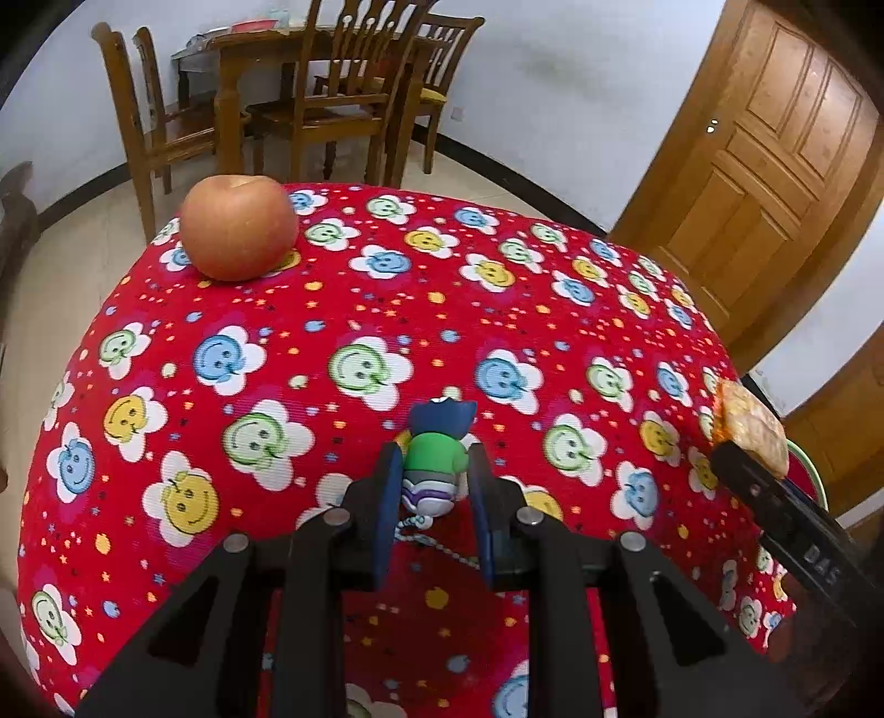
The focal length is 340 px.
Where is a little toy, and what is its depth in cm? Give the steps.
Location: (440, 422)
Edge pixels: (427, 516), (444, 399)
Size in pixels = √((444 - 427)² + (516 - 399)²) = 118 px
Actual size ≈ 4.2 cm
Depth = focal length · actual size / size in pixels = 340 · 4.2 / 118 = 12.1 cm
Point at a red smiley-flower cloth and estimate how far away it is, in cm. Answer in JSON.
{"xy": [210, 410], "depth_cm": 12.8}
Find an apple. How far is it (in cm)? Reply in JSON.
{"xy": [237, 230], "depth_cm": 15.0}
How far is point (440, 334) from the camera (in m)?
0.185
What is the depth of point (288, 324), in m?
0.166
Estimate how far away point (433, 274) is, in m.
0.215
